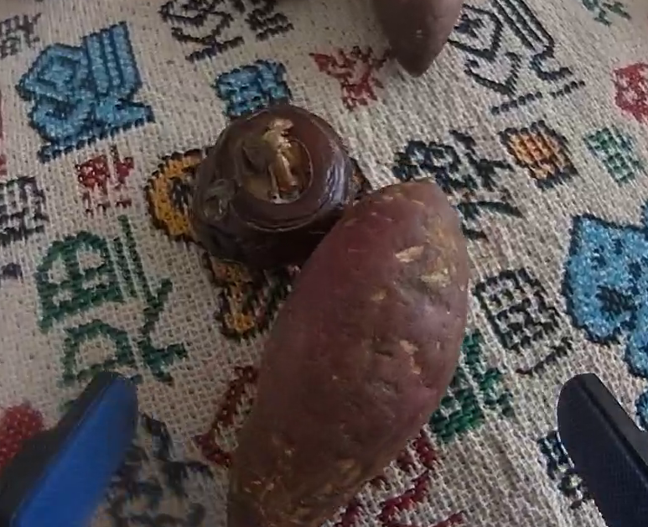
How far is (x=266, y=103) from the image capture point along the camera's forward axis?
150 mm

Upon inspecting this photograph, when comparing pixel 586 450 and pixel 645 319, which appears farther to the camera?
pixel 645 319

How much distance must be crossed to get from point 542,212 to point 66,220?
0.139 metres

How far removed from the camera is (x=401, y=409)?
3.67 inches

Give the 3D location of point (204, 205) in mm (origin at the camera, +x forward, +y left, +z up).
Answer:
(122, 29, 14)

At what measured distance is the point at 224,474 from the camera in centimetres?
11.7

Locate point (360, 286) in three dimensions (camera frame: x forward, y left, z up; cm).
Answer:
(9.6, -0.7, -0.4)

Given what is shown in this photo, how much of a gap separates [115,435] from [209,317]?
1.61 inches

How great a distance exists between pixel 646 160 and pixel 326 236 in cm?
12.4

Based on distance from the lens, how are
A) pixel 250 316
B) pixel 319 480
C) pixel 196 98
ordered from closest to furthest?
1. pixel 319 480
2. pixel 250 316
3. pixel 196 98

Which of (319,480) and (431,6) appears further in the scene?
(431,6)

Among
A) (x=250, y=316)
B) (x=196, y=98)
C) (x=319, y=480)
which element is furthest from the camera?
(x=196, y=98)

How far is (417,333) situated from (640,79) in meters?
0.154

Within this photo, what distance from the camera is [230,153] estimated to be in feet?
0.400

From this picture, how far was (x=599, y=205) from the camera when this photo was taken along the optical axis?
5.75 inches

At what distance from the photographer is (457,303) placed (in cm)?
10.0

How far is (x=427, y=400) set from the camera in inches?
3.83

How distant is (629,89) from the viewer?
0.164 m

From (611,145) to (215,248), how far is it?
0.134 m

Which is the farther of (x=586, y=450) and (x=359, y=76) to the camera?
(x=359, y=76)

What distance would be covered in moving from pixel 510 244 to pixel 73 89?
5.76 inches

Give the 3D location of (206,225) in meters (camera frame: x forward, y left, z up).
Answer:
(0.122, 0.028, 0.009)

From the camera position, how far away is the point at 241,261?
4.86 inches
